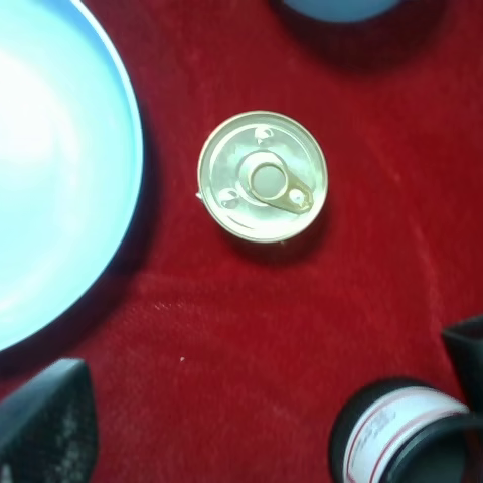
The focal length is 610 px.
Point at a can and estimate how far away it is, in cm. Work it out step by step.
Location: (263, 180)
Endpoints: (263, 111), (263, 243)
Span in pixels = 243 - 111 = 132 px
Real span ≈ 6.7 cm
Distance = focal length · real span / span in pixels = 610 · 6.7 / 132 = 31.0 cm
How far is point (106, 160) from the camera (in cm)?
32.1
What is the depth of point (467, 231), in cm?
37.3
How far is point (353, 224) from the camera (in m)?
0.357
